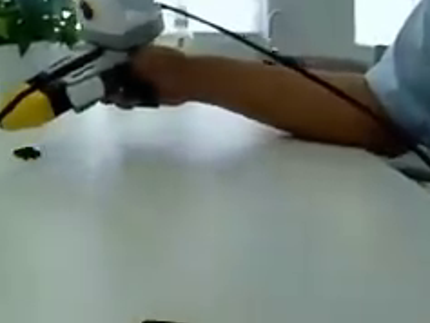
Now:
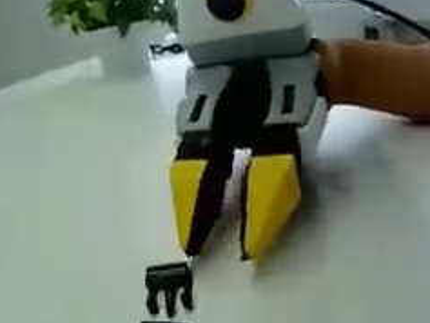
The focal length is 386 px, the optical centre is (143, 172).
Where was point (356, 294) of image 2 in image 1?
[229, 281]
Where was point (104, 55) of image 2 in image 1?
[1, 72]
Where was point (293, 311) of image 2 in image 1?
[170, 293]
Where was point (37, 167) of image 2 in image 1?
out of view
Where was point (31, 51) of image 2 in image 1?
out of view
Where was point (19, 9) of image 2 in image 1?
out of view
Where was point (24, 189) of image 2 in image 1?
out of view
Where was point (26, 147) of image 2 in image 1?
out of view
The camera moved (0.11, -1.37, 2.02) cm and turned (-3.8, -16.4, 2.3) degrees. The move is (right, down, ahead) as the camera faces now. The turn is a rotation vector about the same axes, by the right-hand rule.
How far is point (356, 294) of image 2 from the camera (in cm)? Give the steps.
In image 1: (229, 281)
Lens distortion: too large to triangulate
Depth by eye ≈ 13.8 cm
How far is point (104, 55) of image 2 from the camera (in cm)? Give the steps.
In image 1: (1, 72)
Lens distortion: too large to triangulate
Depth by eye ≈ 94.6 cm
